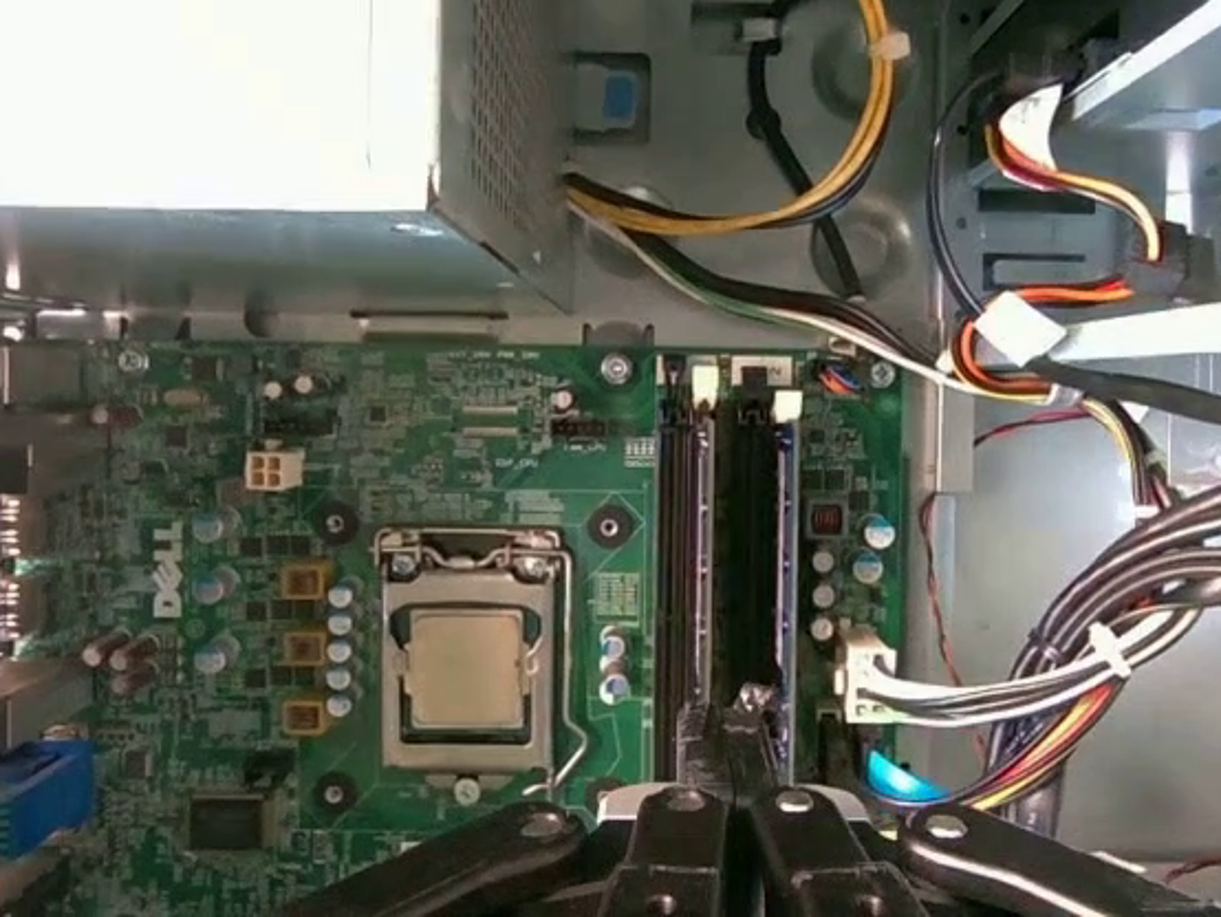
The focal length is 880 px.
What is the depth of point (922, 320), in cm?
25.2
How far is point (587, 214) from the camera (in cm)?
22.7
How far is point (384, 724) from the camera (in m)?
0.23
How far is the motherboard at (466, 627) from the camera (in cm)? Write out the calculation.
Physical span ≈ 23.9 cm
Opposite edges: (12, 631), (900, 624)
Apparent span = √((900 - 12)² + (631 - 624)²) = 888 px
Distance from the camera = focal length · physical span / apparent span = 880 · 23.9 / 888 = 23.7 cm
